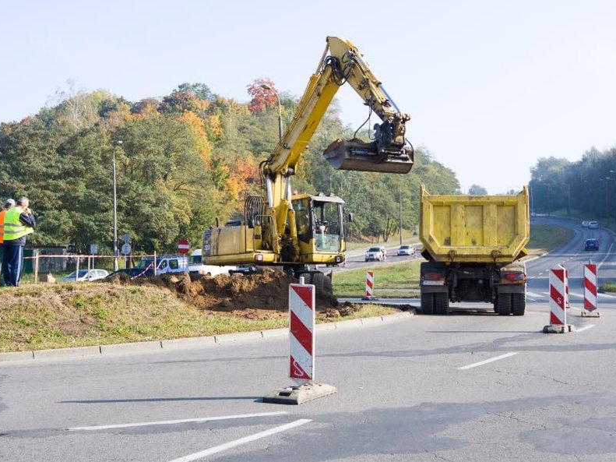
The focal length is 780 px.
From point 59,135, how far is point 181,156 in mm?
10098

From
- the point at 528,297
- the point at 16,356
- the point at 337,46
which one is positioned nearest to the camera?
the point at 16,356

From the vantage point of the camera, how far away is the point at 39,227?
2051 inches

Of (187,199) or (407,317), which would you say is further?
(187,199)

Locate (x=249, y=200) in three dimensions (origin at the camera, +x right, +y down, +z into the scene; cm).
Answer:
(-171, -89, 2285)

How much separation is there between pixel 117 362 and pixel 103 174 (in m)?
46.7

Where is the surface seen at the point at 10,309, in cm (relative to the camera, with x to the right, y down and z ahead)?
(-546, 144, 1424)

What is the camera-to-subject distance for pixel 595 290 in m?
20.2

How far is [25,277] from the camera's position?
122ft

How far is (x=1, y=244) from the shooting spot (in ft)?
51.6

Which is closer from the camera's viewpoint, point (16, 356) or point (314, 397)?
point (314, 397)

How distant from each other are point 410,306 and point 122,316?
984cm

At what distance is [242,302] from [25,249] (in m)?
32.2

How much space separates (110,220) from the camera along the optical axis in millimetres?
54373

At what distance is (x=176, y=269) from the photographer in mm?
41297

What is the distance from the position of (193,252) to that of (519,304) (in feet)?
141

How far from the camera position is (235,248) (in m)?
22.0

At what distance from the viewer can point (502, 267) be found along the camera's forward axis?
20.6 metres

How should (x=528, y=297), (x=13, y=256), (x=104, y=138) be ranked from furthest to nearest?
(x=104, y=138) > (x=528, y=297) > (x=13, y=256)

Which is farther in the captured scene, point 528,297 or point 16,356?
point 528,297

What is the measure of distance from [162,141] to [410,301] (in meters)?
37.8

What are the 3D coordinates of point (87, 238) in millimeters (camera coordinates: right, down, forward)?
(-15467, 547, 54502)

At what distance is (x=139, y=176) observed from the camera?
61.6m
